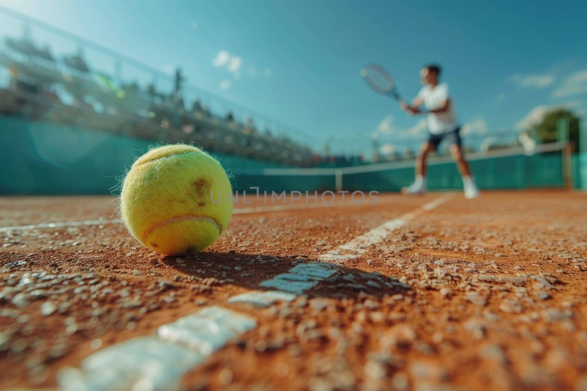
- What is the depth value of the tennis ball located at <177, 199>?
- about 0.231 metres
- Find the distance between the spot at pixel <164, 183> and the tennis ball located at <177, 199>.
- about 0.012 metres
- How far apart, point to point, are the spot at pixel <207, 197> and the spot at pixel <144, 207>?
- about 0.037 metres
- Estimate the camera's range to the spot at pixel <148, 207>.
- about 0.232 metres
